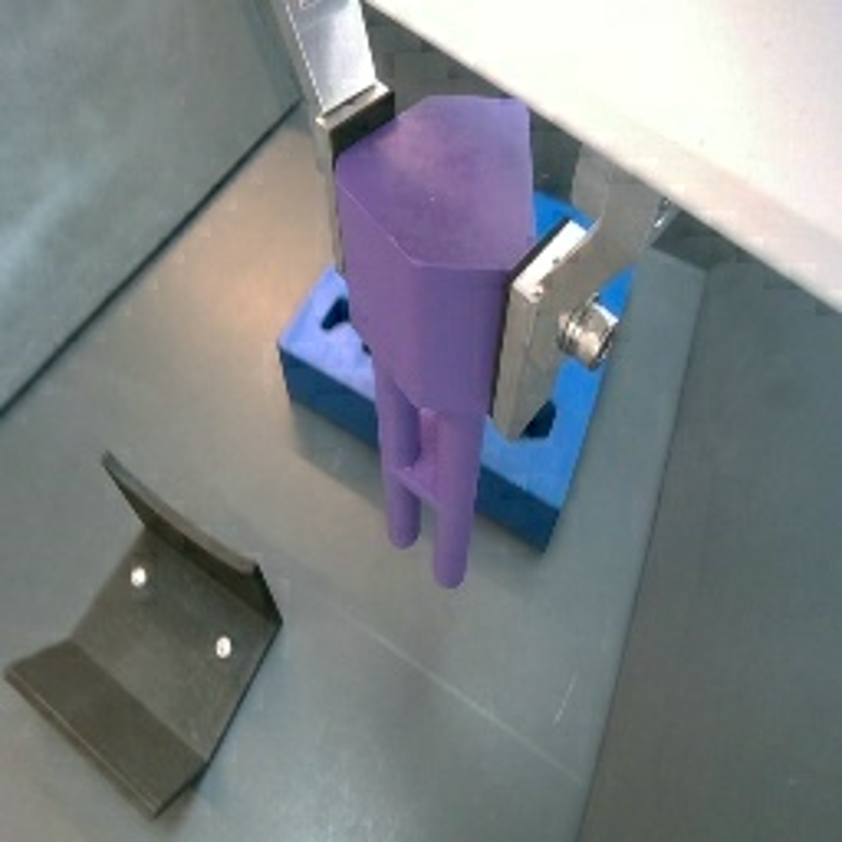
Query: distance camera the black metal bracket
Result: 32.4 cm.
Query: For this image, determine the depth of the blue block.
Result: 33.9 cm.
